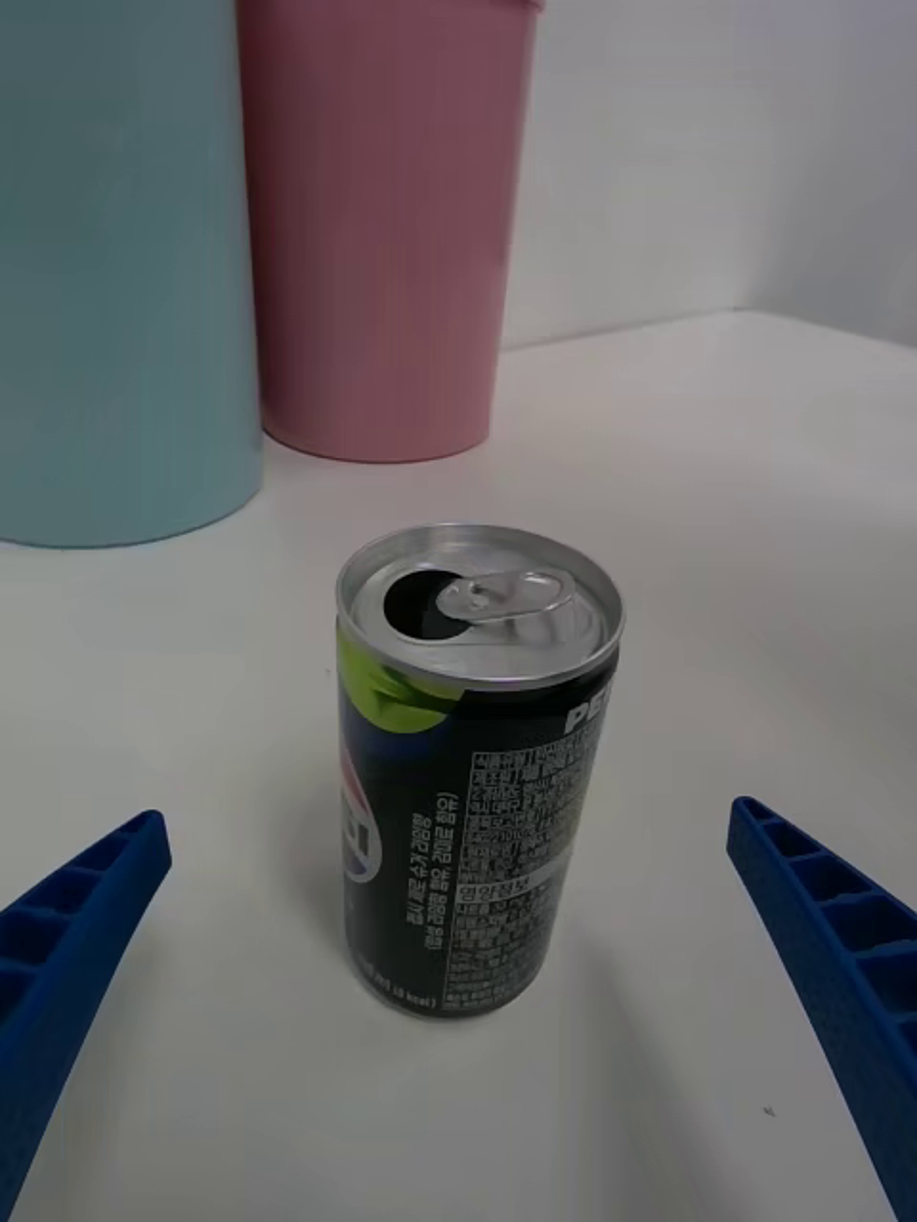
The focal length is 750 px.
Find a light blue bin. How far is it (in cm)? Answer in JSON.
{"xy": [128, 371], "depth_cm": 30.7}
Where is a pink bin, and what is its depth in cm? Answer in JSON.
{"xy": [383, 176], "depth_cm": 35.5}
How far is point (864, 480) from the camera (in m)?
0.465
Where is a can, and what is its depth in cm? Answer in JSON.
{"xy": [472, 701], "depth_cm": 11.8}
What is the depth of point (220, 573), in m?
0.333
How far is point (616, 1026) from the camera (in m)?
0.173
